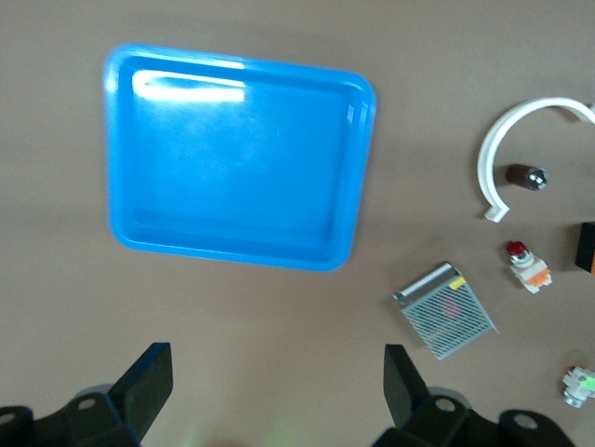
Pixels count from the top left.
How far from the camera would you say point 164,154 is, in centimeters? 49.2 centimeters
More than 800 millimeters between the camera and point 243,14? no
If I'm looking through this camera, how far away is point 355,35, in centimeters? 45.3 centimeters
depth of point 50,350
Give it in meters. 0.582 meters
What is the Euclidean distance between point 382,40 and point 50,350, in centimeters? 68.5 centimeters
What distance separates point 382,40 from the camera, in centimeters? 45.5 centimeters
